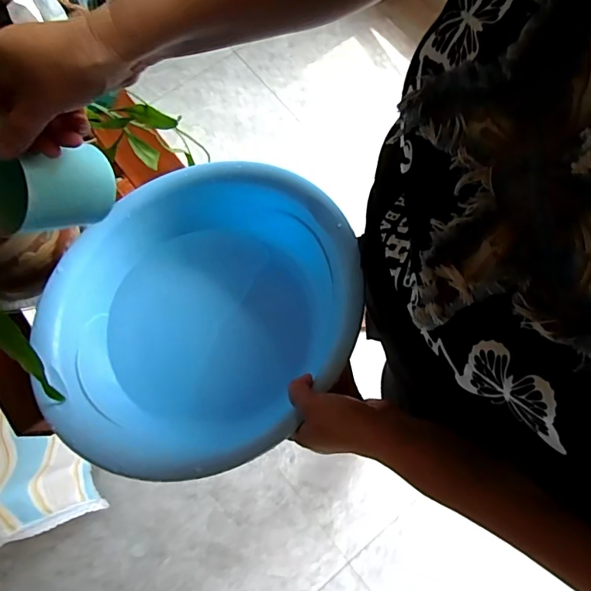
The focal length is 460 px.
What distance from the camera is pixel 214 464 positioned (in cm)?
44.6

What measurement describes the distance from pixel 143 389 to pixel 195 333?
0.095 metres

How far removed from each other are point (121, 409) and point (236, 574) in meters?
0.954

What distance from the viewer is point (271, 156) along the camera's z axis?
170.2 centimetres

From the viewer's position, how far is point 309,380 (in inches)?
17.96

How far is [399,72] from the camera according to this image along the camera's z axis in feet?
6.097

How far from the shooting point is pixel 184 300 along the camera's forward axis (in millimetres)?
623

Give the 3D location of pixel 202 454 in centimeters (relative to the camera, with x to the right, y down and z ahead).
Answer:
(-9.4, 16.2, 46.5)

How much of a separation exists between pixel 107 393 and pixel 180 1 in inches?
16.58

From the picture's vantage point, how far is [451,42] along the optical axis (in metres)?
0.240

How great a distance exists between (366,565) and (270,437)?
105.9 cm

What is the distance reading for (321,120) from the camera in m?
1.815

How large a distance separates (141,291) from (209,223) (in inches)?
5.22

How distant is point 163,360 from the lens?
602 millimetres

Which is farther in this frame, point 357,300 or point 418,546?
point 418,546

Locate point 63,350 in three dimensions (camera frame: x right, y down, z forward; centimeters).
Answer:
(-27.1, 6.4, 53.4)

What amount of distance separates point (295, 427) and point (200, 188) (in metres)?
0.326

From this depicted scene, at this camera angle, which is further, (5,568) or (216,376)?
(5,568)

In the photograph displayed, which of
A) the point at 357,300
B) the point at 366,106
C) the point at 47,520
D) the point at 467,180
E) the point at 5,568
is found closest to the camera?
the point at 467,180

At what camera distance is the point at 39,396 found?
0.486 m

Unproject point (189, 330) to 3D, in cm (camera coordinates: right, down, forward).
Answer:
(-14.2, 4.7, 61.0)

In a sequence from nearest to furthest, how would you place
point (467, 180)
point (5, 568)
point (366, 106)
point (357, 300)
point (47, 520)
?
point (467, 180) < point (357, 300) < point (47, 520) < point (5, 568) < point (366, 106)

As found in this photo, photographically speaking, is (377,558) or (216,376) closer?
(216,376)
